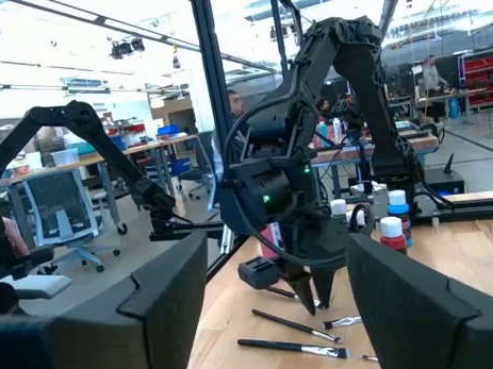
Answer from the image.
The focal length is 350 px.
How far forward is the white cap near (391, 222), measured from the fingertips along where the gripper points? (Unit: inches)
13.0 inches
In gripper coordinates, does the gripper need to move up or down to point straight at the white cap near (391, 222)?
down
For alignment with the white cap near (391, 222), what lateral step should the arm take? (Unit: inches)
7.2 inches to the right
